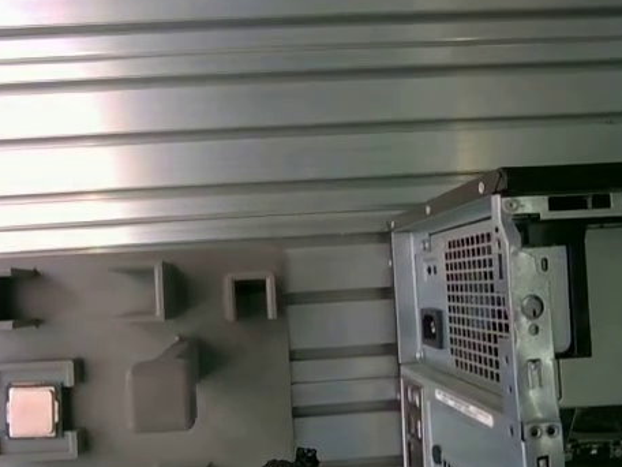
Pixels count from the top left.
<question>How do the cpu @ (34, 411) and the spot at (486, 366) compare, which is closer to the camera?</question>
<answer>spot at (486, 366)</answer>
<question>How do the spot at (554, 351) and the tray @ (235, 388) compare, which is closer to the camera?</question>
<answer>spot at (554, 351)</answer>
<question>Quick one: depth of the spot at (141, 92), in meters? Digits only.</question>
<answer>0.384</answer>
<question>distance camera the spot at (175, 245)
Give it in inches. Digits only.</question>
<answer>14.8</answer>
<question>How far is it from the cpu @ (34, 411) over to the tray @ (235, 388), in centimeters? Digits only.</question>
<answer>13.4</answer>
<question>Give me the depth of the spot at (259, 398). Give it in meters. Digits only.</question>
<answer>0.366</answer>
